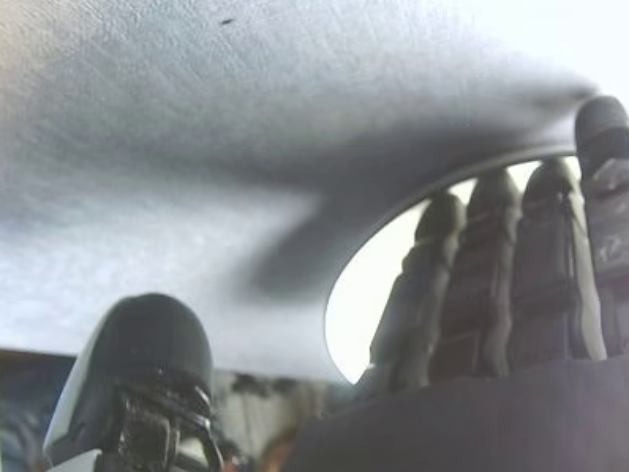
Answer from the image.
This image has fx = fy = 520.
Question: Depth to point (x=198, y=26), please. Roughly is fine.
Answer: 12 centimetres

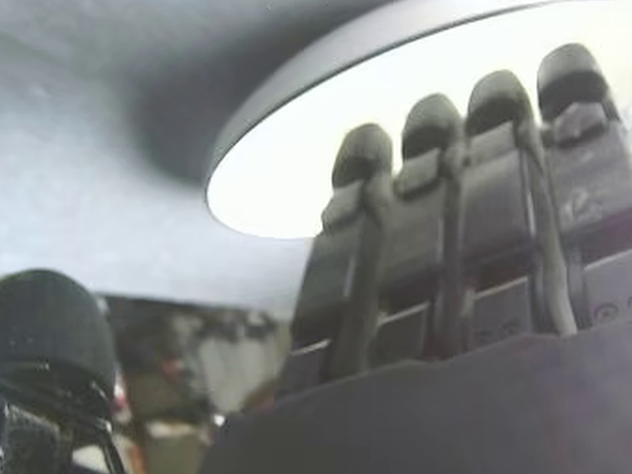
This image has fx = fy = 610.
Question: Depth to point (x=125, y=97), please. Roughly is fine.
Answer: 22 centimetres

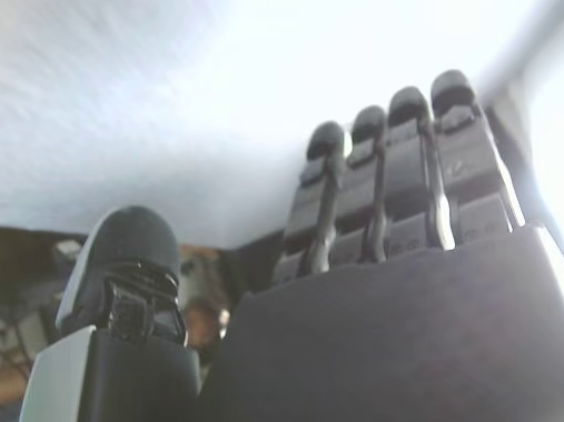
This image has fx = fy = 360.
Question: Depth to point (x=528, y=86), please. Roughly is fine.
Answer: 48 centimetres

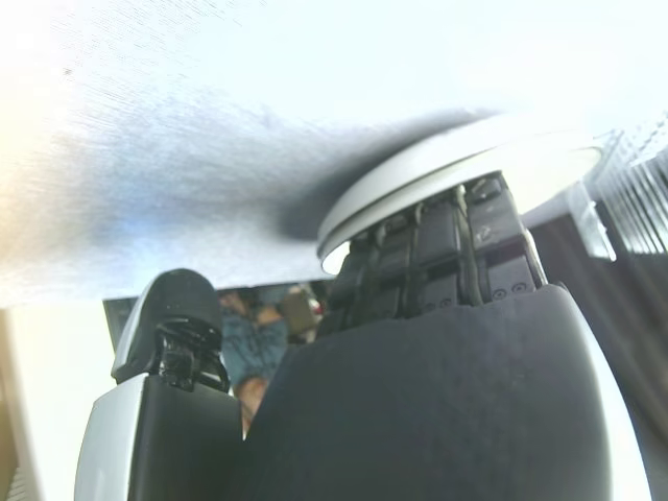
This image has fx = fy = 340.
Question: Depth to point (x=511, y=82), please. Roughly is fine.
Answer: 17 centimetres

